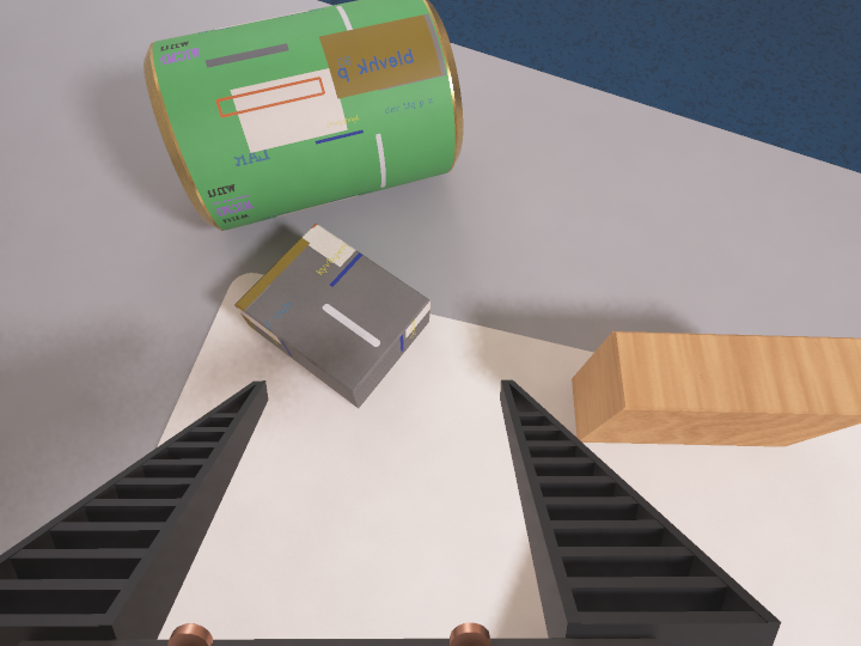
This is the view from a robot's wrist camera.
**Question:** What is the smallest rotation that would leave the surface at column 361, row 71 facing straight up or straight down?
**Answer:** 29°

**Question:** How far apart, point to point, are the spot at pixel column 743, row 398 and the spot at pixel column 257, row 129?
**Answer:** 18.4 cm

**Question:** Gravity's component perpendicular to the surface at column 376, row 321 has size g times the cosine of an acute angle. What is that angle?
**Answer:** 0°

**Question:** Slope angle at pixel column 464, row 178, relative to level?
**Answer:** 0°

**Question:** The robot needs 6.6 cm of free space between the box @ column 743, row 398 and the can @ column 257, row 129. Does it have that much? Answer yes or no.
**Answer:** yes

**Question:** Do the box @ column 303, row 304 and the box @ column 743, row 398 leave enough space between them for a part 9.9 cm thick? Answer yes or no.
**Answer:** no

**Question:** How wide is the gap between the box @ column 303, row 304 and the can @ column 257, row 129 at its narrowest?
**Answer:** 0.9 cm

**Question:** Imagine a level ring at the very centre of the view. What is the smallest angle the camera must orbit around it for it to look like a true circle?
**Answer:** 24°

